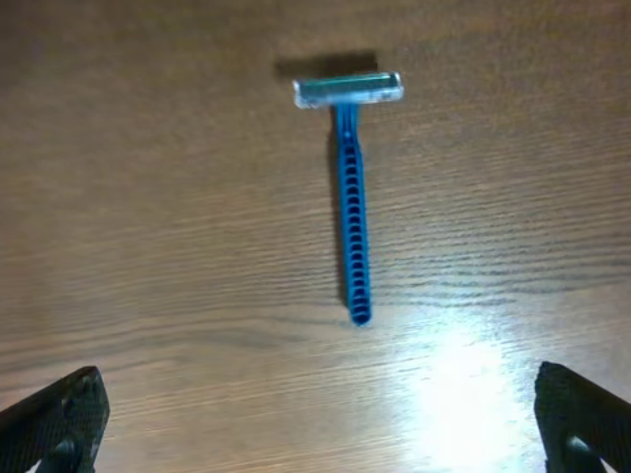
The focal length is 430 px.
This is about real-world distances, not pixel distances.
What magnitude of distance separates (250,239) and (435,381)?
0.417 feet

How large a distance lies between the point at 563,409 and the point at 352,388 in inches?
6.14

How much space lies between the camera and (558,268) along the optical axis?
0.220 m

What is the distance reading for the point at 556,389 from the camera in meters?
0.087

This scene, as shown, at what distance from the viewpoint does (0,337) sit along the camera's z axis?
8.19 inches

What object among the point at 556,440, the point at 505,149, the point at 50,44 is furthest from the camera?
the point at 505,149

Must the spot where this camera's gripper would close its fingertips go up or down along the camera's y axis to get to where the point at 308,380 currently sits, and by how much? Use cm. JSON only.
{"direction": "down", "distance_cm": 4.2}

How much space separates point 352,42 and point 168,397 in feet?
0.646

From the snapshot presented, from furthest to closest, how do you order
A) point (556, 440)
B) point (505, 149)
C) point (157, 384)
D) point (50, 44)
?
point (157, 384)
point (505, 149)
point (50, 44)
point (556, 440)

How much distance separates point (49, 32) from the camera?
0.571 feet

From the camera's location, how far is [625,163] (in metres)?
0.207

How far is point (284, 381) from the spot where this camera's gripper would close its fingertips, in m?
0.139

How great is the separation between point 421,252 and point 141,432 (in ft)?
0.581

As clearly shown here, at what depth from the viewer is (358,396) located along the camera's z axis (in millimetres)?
231

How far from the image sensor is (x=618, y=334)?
233 mm

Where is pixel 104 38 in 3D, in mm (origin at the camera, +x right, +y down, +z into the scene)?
(-89, -83, 176)

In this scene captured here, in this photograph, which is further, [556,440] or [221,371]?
[221,371]

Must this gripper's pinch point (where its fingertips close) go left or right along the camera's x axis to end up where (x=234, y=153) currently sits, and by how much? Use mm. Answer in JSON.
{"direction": "left", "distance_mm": 35}

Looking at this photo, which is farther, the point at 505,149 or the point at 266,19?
the point at 505,149

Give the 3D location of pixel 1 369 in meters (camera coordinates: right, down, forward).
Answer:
(-0.159, 0.068, 0.213)

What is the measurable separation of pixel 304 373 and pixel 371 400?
0.041 meters

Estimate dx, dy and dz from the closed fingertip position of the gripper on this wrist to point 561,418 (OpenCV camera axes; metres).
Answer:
(0.050, 0.002, -0.010)

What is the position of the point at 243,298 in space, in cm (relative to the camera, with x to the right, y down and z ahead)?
(-3.6, 3.1, 21.2)

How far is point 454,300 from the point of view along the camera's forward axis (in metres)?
0.220

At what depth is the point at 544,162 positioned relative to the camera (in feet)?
0.669

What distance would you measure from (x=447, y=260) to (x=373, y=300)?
4.2 centimetres
